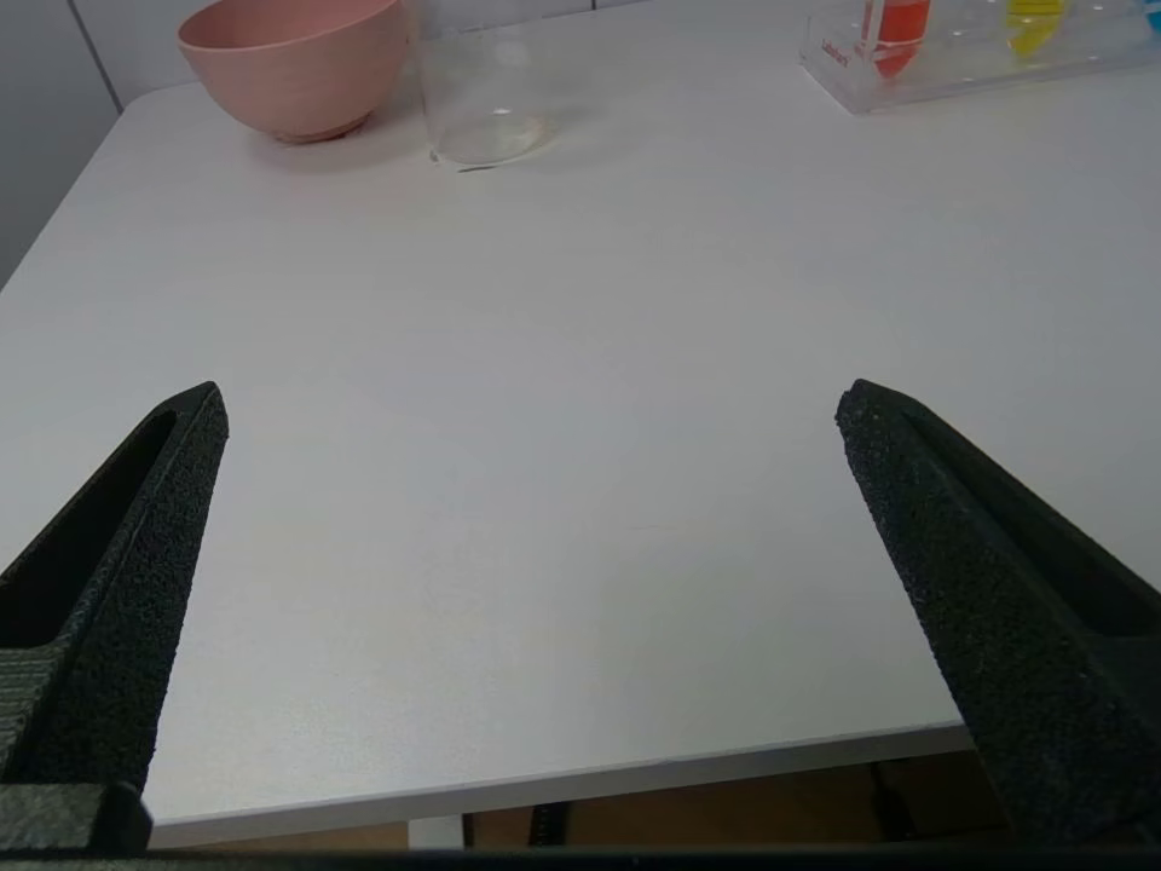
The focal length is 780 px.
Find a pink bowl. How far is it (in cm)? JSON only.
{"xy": [293, 58], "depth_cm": 44.8}
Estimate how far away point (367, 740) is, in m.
0.225
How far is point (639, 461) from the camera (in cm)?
28.1
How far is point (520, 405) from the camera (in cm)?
30.9
